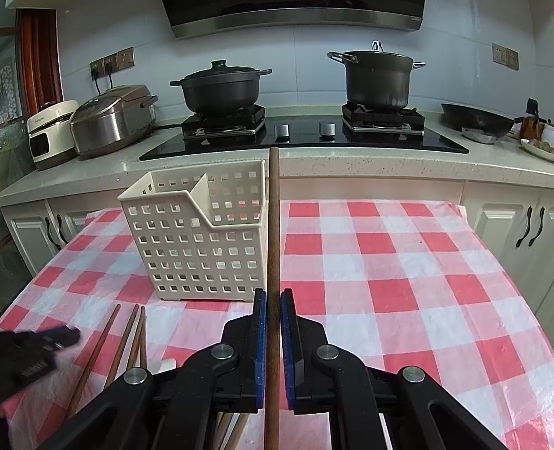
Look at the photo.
The picture puts the spot at pixel column 199, row 173 at a depth of 32.1 cm.
The picture puts the spot at pixel column 157, row 98 at a depth of 93.9 cm.
The picture puts the spot at pixel column 112, row 165 at a depth of 61.8 cm.
The picture puts the spot at pixel column 249, row 43 at a depth of 89.4 cm.
The picture puts the spot at pixel column 389, row 95 at a depth of 63.5 cm.
The picture puts the spot at pixel column 361, row 330 at a depth of 27.0 cm.
The camera's distance to the spot at pixel column 233, row 293 comes out to 31.3 cm.
